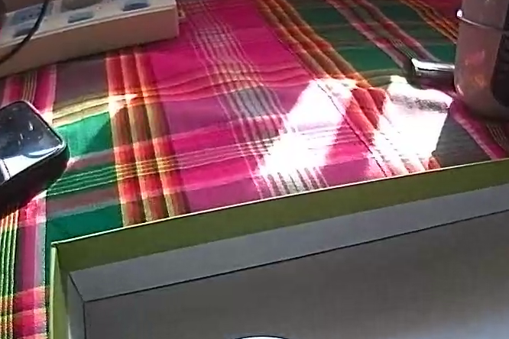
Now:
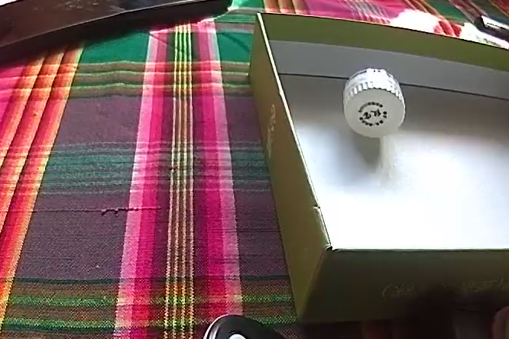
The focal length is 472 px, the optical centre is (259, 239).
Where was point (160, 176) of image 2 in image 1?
out of view
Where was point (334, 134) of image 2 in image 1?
out of view
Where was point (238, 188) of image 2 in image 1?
out of view
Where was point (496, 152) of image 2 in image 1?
out of view
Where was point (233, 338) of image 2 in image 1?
out of view
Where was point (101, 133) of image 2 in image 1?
out of view
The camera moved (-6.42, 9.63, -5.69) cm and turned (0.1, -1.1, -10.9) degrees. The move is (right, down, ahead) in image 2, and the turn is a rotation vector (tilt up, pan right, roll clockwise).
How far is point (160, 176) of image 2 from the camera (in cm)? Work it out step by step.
Same point in image 1: out of view, so can't triangulate
Depth by eye ≈ 17.8 cm
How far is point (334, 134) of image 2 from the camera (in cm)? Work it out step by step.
Same point in image 1: out of view, so can't triangulate
Depth by eye ≈ 20.3 cm
